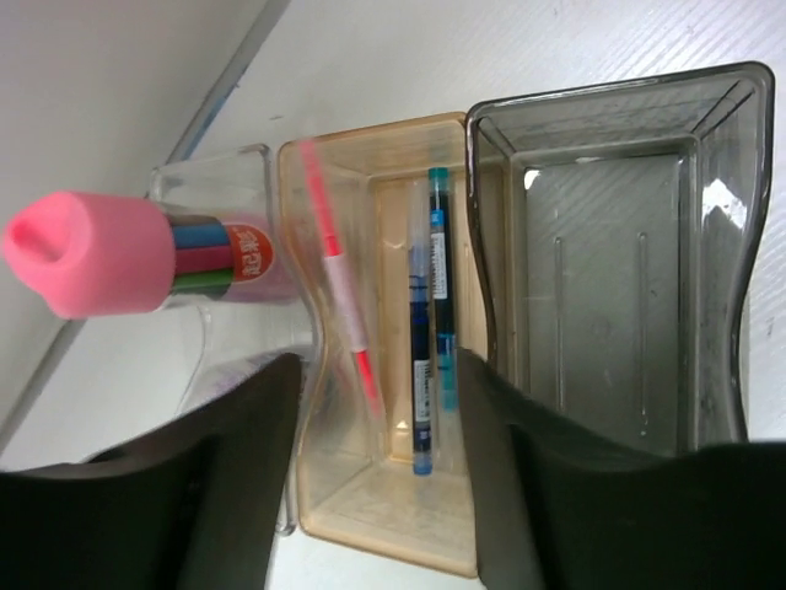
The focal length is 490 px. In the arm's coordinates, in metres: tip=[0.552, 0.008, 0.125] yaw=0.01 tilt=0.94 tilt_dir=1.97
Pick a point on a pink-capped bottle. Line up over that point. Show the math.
Pink-capped bottle: pixel (124, 258)
Going straight down, the gripper lands at: (473, 333)
Error right in the image: about -0.074 m
Error up in the image: about 0.033 m
Image right, in the arm's axes = (cos(yaw), sin(yaw)) = (cos(0.01), sin(0.01)) = (1.000, 0.010)
Image up, in the arm's axes = (-sin(yaw), cos(yaw)) = (-0.010, 1.000)
Move = error right * image right + error up * image up = -0.074 * (1.000, 0.010) + 0.033 * (-0.010, 1.000) = (-0.074, 0.032) m
Target = tip + move = (0.552, 0.008) + (-0.074, 0.032) = (0.478, 0.040) m
Length of the move = sqrt((-0.074)^2 + 0.032^2) = 0.081 m
Already lined up (within 0.02 m)? 0.081 >= 0.02, so no
